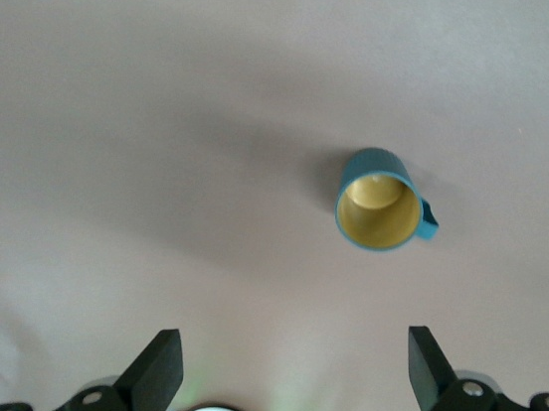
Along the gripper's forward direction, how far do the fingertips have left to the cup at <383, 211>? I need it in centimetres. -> Around 27.7 centimetres to go.
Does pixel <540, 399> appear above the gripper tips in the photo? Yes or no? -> No.
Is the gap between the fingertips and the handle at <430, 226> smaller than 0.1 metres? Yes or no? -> No.
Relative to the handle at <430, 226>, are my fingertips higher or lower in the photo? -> In the photo, the fingertips appear lower than the handle at <430, 226>.
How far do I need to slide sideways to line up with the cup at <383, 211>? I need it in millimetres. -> Roughly 85 millimetres right for the cup at <383, 211>.
